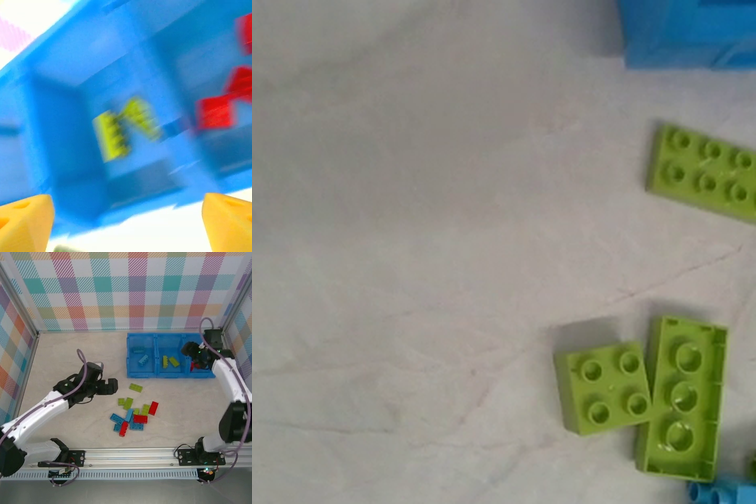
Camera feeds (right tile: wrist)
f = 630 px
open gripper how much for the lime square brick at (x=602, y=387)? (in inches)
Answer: 1.4
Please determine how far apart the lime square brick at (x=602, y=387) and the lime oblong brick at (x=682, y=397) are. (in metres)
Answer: 0.044
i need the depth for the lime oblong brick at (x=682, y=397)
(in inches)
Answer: 10.5
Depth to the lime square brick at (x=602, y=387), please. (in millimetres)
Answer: 246
